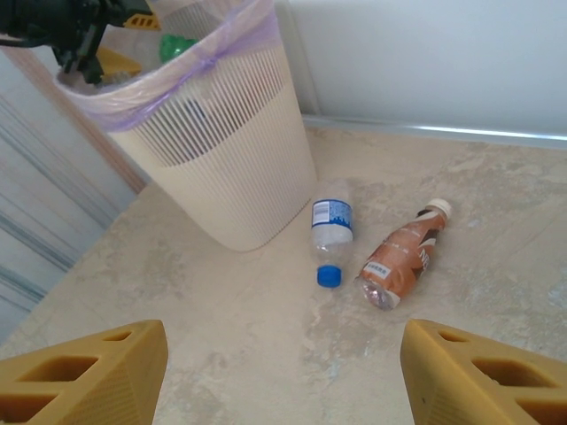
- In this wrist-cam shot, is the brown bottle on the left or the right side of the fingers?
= right
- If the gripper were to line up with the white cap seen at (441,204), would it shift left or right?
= right
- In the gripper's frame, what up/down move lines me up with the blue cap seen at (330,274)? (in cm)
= down by 19.2
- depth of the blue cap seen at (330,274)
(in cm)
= 43.0
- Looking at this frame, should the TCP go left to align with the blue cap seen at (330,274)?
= no
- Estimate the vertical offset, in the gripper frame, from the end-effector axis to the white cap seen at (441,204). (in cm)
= down by 12.1
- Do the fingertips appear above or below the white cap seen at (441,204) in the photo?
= below
